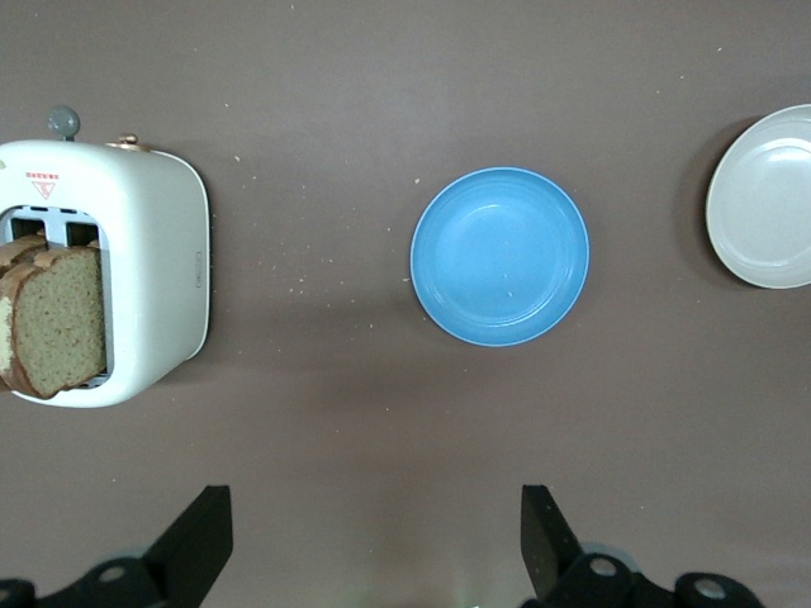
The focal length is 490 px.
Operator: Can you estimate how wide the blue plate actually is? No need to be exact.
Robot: 199 mm
